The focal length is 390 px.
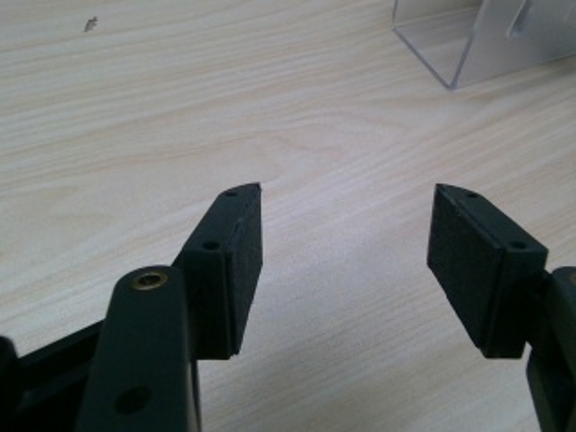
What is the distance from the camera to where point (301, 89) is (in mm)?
211

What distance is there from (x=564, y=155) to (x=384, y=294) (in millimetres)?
123

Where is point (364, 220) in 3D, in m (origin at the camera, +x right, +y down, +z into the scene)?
(0.033, 0.002, 0.165)

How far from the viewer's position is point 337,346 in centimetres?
13.7

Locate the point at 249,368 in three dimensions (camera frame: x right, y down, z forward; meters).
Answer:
(-0.013, 0.052, 0.135)

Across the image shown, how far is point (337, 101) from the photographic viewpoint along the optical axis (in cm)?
20.5

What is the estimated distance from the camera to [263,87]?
0.212m

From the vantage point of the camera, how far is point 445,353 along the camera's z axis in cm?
13.5

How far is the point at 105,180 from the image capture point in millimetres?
181

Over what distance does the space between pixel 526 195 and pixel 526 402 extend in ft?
0.298

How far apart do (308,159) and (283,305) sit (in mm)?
72

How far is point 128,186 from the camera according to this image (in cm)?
17.9

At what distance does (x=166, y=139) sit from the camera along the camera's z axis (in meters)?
0.193

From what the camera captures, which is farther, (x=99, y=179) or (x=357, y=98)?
(x=357, y=98)

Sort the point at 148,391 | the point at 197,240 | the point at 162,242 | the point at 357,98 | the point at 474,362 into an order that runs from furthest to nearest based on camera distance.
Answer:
the point at 357,98
the point at 162,242
the point at 474,362
the point at 197,240
the point at 148,391

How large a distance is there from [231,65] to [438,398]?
0.632 ft

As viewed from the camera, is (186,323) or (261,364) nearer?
(186,323)

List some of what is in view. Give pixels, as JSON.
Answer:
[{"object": "clear stand", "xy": [472, 45]}]
